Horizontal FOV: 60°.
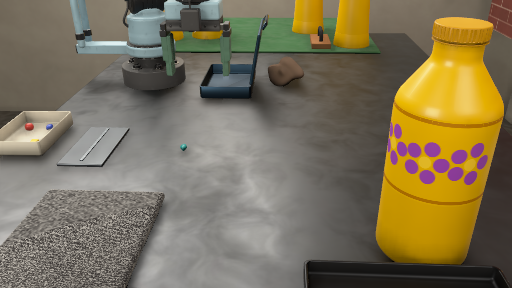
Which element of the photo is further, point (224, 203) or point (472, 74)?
point (224, 203)

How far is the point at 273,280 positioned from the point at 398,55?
1.016m

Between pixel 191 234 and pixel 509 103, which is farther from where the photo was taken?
pixel 509 103

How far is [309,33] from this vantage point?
5.115ft

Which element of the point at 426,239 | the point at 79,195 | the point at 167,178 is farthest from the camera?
the point at 167,178

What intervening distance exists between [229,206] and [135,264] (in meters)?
0.165

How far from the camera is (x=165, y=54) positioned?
81.0 centimetres

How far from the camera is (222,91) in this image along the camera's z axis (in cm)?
102.4

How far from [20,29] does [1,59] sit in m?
0.261

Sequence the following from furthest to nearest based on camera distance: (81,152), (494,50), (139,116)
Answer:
1. (494,50)
2. (139,116)
3. (81,152)

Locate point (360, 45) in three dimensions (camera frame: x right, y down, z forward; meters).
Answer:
(0.325, -0.307, 1.383)

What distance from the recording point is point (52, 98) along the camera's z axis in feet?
9.718

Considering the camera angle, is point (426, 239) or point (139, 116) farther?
point (139, 116)

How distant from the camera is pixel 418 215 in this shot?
1.604 ft

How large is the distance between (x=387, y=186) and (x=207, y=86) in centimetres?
59.8

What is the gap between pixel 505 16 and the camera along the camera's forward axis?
86.82 inches

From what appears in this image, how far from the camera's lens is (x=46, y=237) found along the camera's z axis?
568mm

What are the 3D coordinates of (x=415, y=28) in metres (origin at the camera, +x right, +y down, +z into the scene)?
(0.939, -0.680, 2.616)

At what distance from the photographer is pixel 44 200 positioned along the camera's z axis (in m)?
0.643

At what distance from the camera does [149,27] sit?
104.9 centimetres

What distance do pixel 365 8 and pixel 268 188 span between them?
87.2 centimetres

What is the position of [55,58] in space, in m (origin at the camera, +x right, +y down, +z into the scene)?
(-1.279, -0.545, 2.833)

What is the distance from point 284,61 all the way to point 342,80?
0.157m
